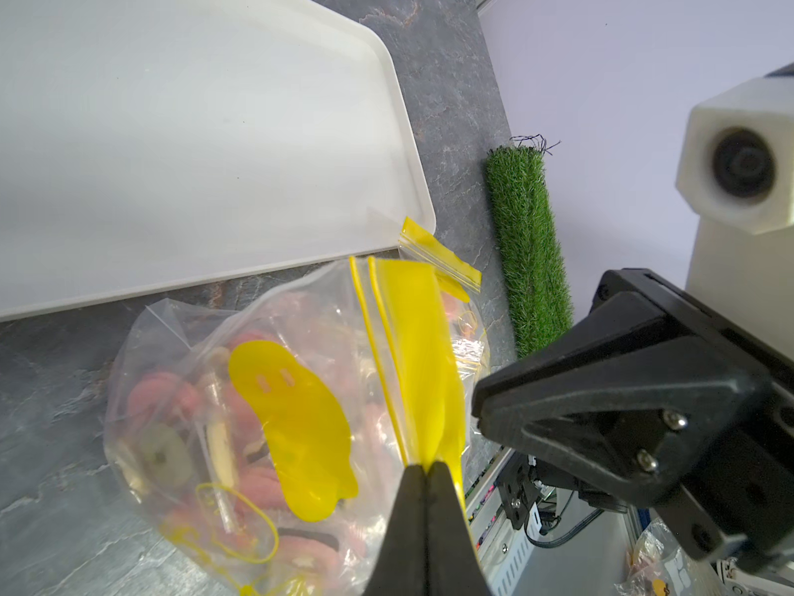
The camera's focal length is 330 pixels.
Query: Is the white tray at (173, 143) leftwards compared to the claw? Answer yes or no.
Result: Yes.
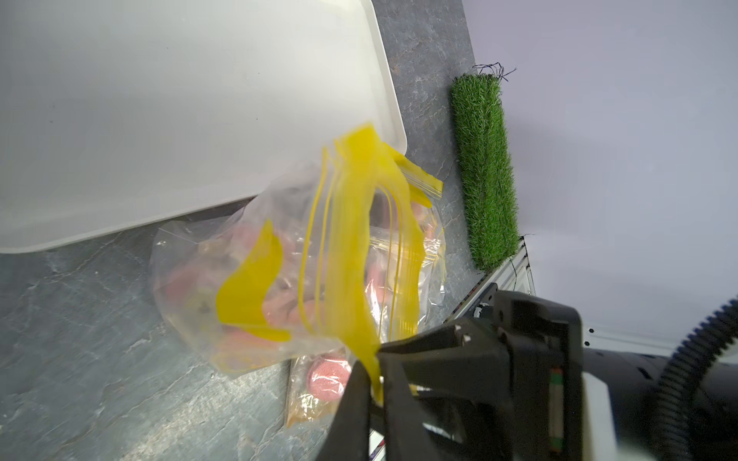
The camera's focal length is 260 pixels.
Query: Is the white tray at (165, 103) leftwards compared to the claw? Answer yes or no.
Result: Yes.
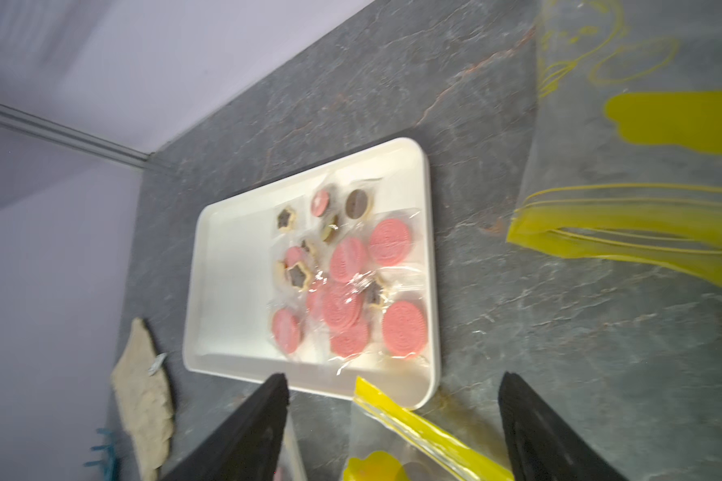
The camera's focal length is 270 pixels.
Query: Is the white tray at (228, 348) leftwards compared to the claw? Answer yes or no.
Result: Yes.
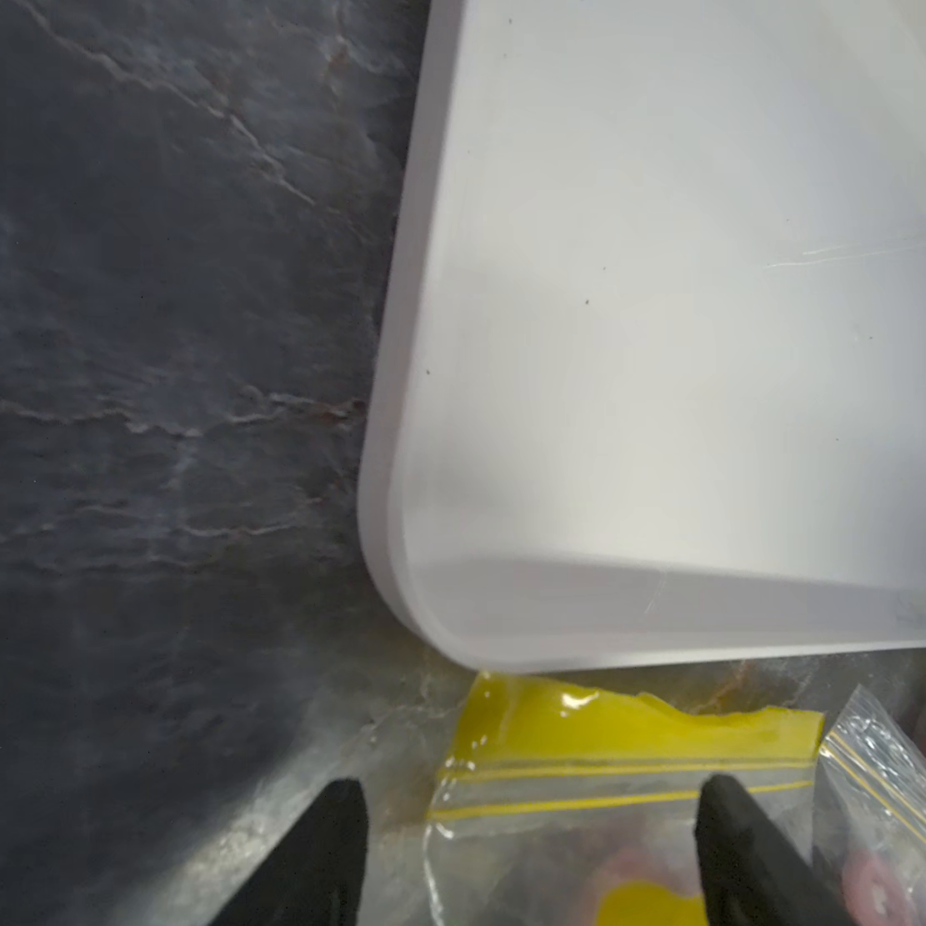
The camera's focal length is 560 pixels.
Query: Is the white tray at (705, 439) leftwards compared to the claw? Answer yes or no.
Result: No.
